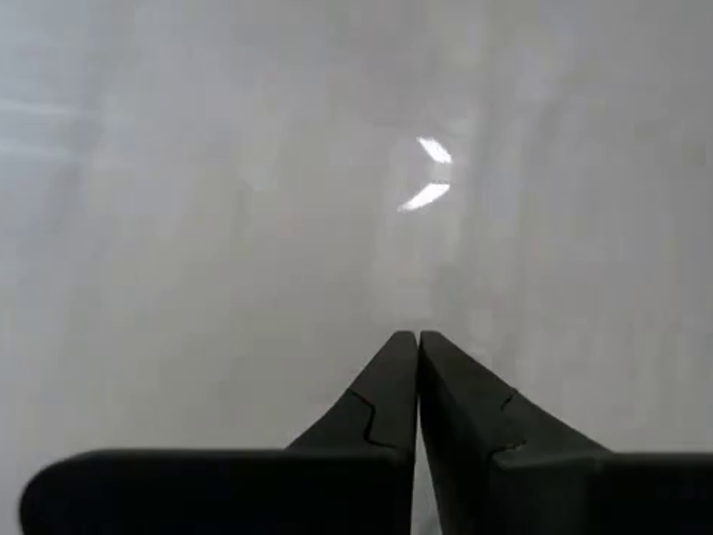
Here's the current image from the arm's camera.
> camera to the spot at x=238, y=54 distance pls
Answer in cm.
25.4 centimetres.
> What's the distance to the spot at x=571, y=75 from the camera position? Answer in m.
0.236 metres.
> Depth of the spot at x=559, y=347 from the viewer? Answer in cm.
21.5 centimetres.
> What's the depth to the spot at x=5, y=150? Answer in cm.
25.7 centimetres.
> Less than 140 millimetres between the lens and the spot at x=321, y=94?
No.
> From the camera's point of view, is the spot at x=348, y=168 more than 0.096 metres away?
Yes.
